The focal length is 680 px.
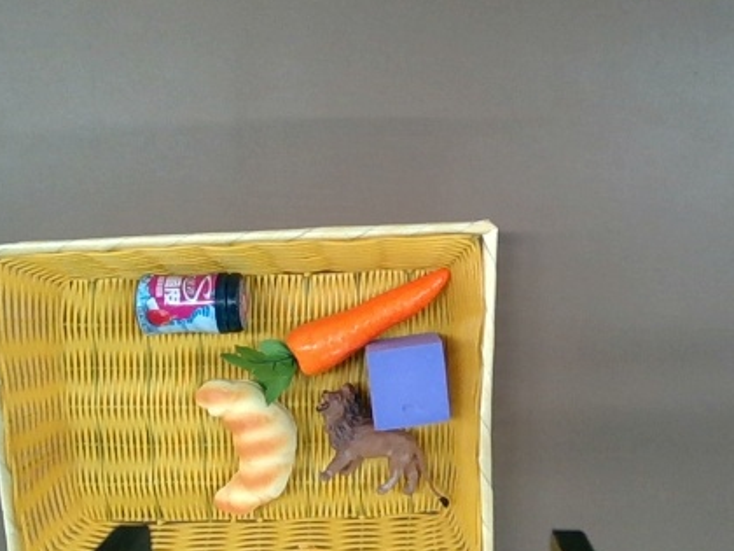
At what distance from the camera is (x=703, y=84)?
1.775 ft

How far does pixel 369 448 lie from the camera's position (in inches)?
21.71

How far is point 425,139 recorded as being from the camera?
553 millimetres

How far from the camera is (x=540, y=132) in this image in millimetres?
550

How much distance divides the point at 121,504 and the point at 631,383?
45.8cm

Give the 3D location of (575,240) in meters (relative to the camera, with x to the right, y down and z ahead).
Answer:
(0.175, -0.029, 0.558)

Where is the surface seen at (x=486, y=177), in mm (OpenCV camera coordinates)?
(99, -80, 555)

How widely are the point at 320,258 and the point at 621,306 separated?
257 mm

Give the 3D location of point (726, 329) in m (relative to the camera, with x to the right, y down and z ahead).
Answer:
(0.309, 0.046, 0.562)

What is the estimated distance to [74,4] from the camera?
0.551m

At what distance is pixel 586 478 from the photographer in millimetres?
580

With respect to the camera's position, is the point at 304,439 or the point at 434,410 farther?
the point at 304,439

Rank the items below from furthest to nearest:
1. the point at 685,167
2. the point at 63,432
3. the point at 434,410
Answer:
1. the point at 63,432
2. the point at 685,167
3. the point at 434,410

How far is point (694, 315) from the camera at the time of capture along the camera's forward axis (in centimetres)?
56.2

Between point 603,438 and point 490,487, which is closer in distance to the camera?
point 490,487

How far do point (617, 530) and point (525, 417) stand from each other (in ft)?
0.451

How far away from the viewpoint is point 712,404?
0.569m

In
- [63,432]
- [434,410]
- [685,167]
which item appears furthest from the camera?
[63,432]

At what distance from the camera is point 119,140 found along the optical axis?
0.562m

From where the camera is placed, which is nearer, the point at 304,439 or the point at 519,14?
the point at 519,14

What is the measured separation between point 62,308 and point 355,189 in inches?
10.44

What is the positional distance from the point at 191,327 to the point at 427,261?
19.3 cm

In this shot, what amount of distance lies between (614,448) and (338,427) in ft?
0.797
